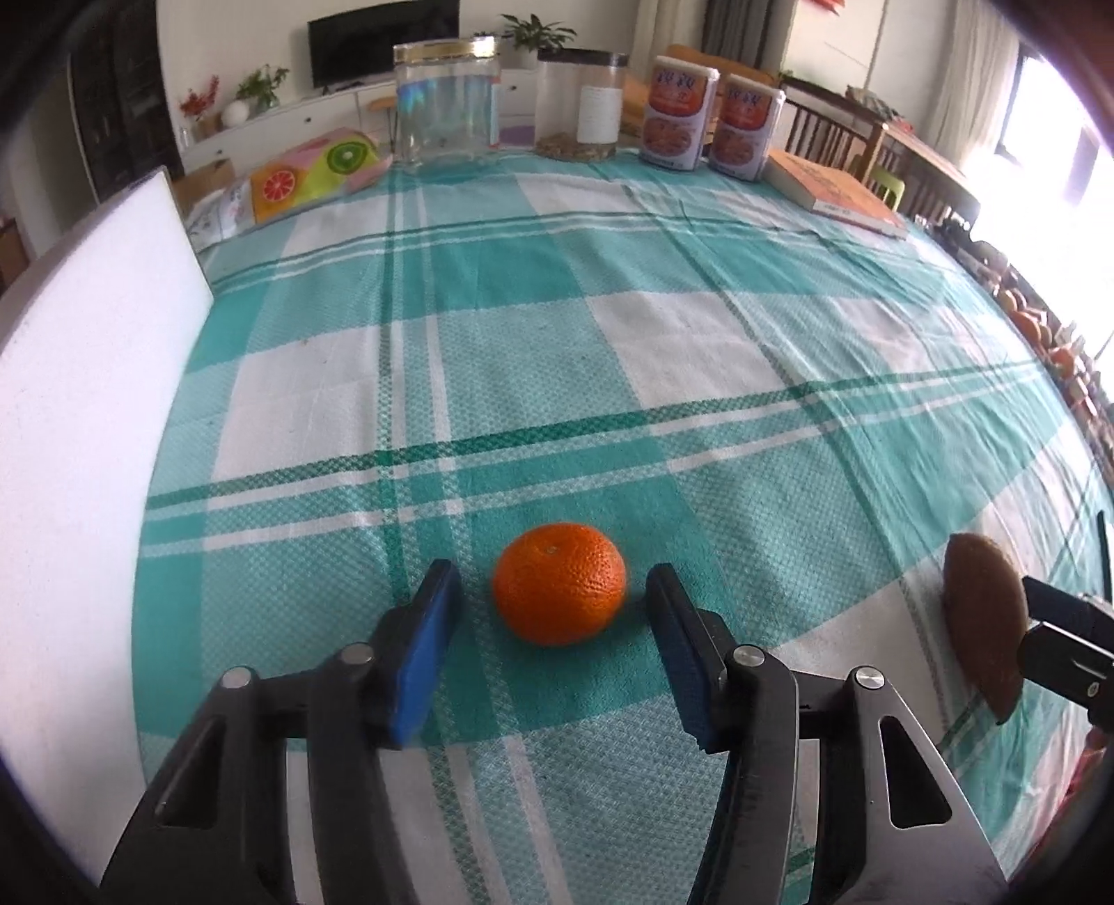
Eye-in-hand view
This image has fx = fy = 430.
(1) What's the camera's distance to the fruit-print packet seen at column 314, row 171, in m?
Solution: It's 0.245 m away.
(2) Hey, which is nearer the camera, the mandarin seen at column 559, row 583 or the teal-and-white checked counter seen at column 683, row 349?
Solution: Pretty sure it's the mandarin.
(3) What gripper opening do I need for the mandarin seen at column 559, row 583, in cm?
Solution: About 3.4 cm.
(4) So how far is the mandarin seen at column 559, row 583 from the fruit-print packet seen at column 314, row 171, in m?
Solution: I'd say 0.352 m.
